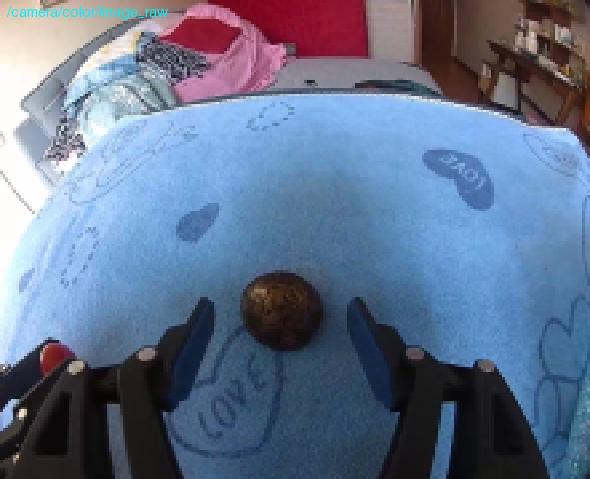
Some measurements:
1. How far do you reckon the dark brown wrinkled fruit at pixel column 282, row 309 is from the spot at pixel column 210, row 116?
around 28.3 cm
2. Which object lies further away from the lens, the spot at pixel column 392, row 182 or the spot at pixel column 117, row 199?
the spot at pixel column 117, row 199
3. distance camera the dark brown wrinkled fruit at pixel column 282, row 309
around 11.5 cm
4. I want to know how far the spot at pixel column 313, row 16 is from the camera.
around 193.0 cm
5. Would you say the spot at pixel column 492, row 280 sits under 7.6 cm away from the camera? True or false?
false
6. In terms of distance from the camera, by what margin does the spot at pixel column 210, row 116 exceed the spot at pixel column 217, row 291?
around 14.8 cm
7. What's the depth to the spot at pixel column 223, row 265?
around 15.7 cm
